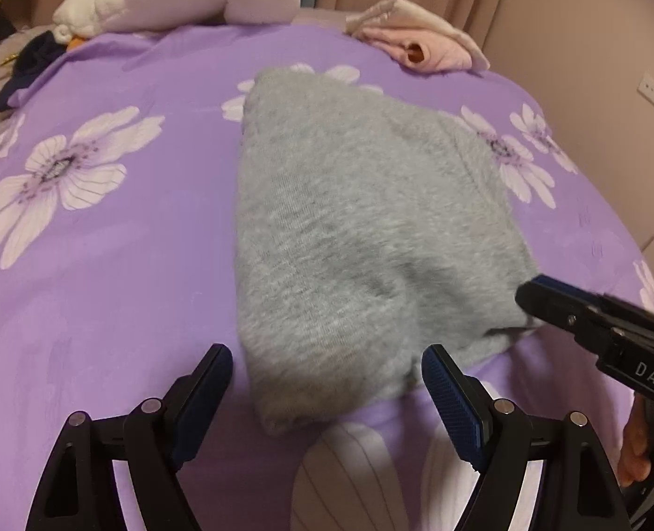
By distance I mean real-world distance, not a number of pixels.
The point at (510, 442) is how far from the point at (113, 165)? 32.8 cm
Between the point at (266, 475) and the point at (487, 355), which is further from where the shot was taken? the point at (487, 355)
Which is nearer in depth, the point at (457, 465) or the point at (113, 165)? the point at (457, 465)
Say which is more distant from the camera: the point at (510, 442) or the point at (91, 369). the point at (91, 369)
From the camera, how far is the point at (177, 215)? 17.2 cm
